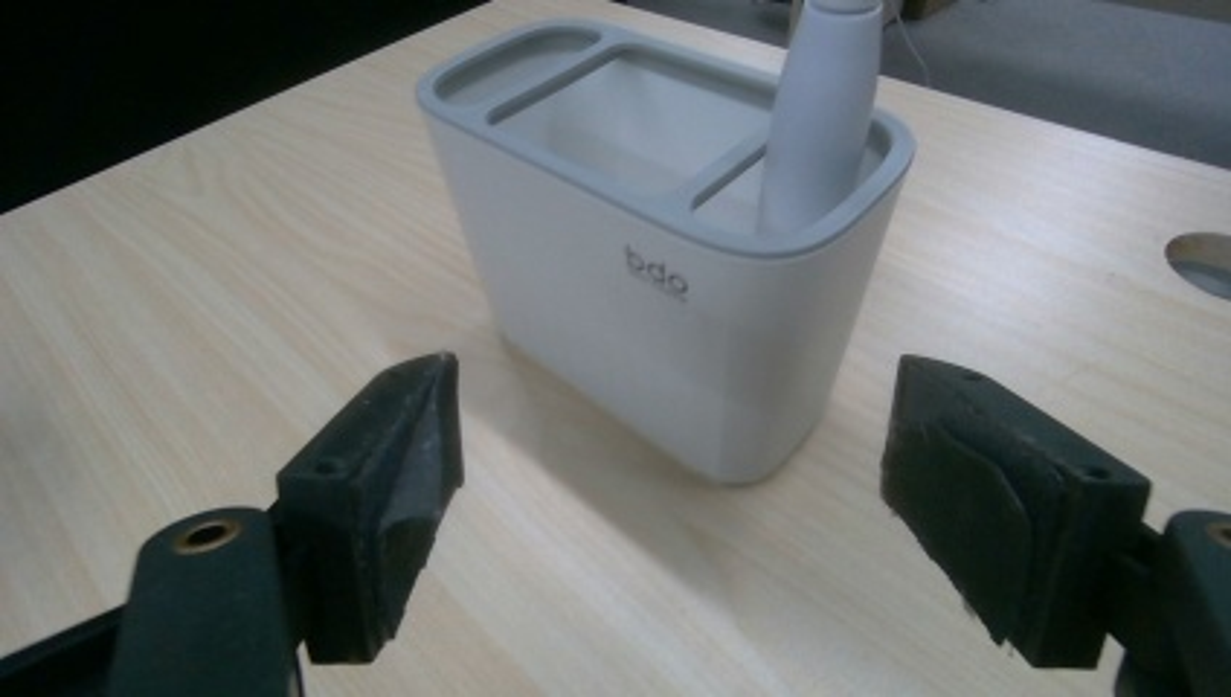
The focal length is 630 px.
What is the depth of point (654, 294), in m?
0.169
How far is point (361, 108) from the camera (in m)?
0.435
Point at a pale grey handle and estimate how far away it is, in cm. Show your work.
Pixel: (820, 111)
Endpoints: (773, 108), (870, 126)
Span in pixels = √((870 - 773)² + (126 - 108)²) = 99 px
Physical span ≈ 2.3 cm
Distance from the camera = focal length · physical span / span in pixels = 630 · 2.3 / 99 = 14.6 cm
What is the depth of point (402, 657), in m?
0.197
